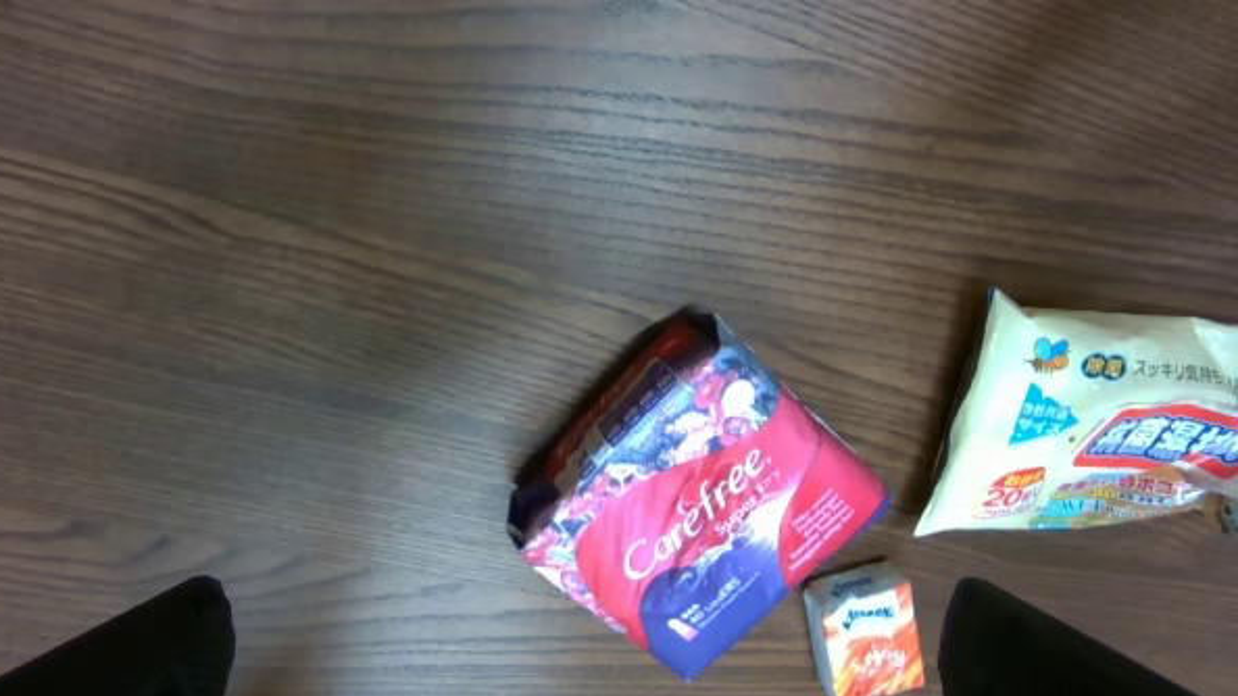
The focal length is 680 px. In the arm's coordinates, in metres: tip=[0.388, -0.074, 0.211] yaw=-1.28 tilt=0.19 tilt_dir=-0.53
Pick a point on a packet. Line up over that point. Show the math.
Packet: at (1093, 444)
Spot straight below the gripper: (502, 296)
Offset right in the image ~ 0.277 m
Offset up in the image ~ -0.067 m
Image right, in the arm's axes = (cos(yaw), sin(yaw)) = (cos(-1.28), sin(-1.28)) = (0.287, -0.958)
Image up, in the arm's axes = (-sin(yaw), cos(yaw)) = (0.958, 0.287)
Move = offset right * image right + offset up * image up = 0.277 * (0.287, -0.958) + (-0.067) * (0.958, 0.287) = (0.015, -0.285) m
Target = tip + move = (0.388, -0.074) + (0.015, -0.285) = (0.403, -0.359) m
Length of the move = sqrt(0.015**2 + (-0.285)**2) = 0.285 m
Lined up before moving (within 0.02 m)? 0.285 >= 0.02, so no
